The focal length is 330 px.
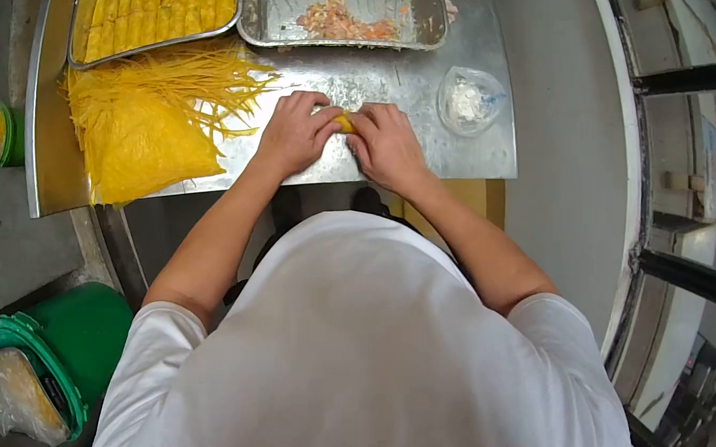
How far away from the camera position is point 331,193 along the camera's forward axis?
1.486 m

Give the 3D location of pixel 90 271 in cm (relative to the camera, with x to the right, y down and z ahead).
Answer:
(-105.1, 18.9, 96.7)

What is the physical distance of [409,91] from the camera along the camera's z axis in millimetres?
542

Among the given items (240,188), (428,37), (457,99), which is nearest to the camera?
(240,188)

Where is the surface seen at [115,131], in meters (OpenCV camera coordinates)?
(-0.408, -0.167, 0.432)

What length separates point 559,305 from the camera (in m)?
0.321

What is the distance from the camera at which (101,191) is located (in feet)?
1.506

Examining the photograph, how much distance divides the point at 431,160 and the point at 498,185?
0.915 meters

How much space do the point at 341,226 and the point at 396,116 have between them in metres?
0.196

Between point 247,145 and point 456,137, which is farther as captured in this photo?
point 456,137

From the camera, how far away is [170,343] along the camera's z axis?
9.83 inches

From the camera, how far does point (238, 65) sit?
18.85 inches

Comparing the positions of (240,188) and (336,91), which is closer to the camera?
(240,188)

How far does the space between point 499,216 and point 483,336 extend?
1261 millimetres

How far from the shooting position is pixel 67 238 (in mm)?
872

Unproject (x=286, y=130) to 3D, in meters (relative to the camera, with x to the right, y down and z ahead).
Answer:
(-0.102, -0.138, 0.457)

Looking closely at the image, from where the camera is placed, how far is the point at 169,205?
143.3 cm

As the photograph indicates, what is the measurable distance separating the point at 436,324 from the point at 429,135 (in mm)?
397

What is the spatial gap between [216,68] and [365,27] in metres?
0.262

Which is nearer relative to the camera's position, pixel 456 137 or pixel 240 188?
pixel 240 188

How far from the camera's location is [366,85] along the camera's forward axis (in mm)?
526

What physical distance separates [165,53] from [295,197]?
0.944m

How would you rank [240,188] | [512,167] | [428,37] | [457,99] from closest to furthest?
[240,188] → [428,37] → [457,99] → [512,167]
